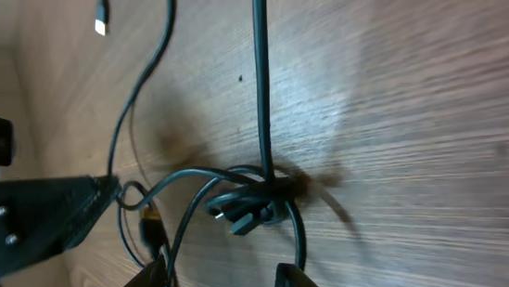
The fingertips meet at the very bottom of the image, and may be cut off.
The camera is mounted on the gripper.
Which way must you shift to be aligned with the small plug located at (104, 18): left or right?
Left.

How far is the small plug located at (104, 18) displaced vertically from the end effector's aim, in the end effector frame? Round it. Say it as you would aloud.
Up by eight centimetres.

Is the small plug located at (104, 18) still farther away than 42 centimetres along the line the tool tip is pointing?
No.

